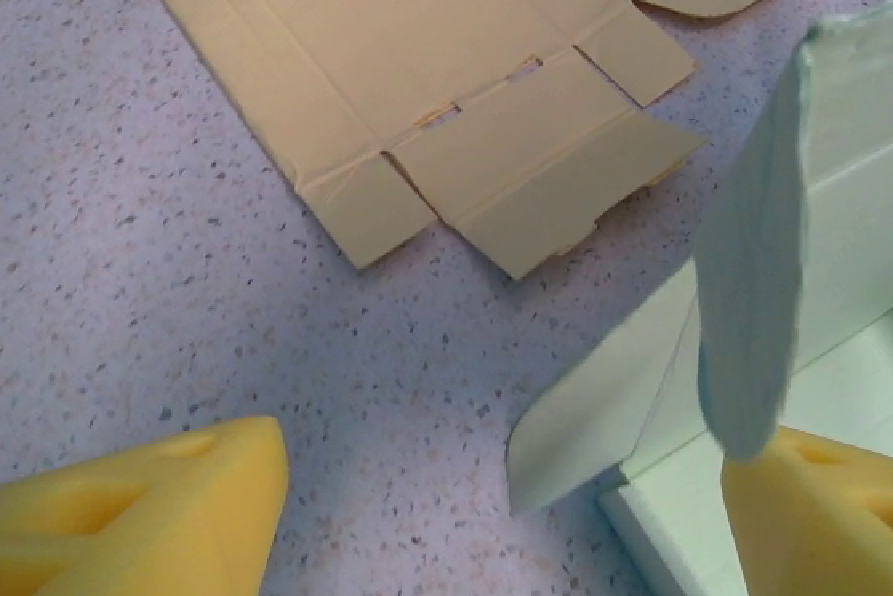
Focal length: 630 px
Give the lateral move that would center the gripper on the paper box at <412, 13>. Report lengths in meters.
0.045 meters to the left.
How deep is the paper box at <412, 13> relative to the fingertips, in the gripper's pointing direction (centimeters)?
23.3 centimeters.
